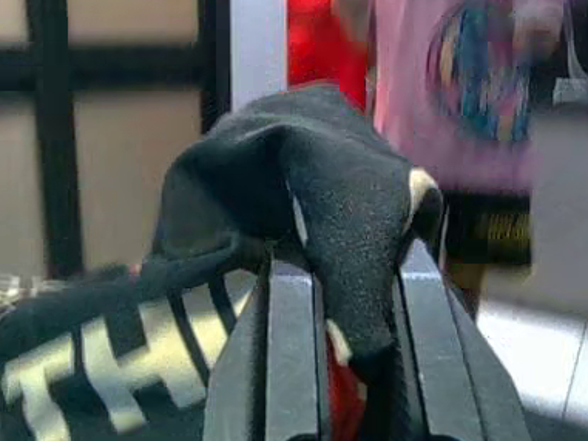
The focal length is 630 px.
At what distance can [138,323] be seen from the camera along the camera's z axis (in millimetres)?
121

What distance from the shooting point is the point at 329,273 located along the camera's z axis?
0.279 feet

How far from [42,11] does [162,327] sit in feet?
2.76

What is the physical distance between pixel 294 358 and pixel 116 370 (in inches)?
2.21

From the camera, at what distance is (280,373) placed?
0.246 feet

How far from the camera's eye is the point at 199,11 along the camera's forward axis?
105.3 centimetres

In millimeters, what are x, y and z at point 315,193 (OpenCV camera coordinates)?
(3, -4, 92)

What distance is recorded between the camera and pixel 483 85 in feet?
3.96

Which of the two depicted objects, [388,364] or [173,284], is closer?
[388,364]

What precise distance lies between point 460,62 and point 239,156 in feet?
3.90

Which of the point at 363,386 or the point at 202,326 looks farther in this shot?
the point at 202,326

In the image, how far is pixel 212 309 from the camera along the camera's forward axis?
0.12 metres

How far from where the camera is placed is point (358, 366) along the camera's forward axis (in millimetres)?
81

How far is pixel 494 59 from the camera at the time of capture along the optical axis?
119.6 centimetres

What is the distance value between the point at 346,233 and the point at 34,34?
86.6cm

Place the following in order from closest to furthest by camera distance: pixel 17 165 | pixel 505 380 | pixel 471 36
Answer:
1. pixel 505 380
2. pixel 17 165
3. pixel 471 36

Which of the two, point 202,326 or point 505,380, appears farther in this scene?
point 202,326

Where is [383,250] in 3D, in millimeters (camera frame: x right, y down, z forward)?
(12, 4, 87)

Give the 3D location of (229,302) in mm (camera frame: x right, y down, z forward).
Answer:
(-12, 15, 117)

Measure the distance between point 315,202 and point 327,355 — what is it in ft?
0.07

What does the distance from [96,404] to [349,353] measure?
62mm

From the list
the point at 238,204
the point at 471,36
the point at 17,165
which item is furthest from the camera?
the point at 471,36

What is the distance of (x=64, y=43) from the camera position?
862mm
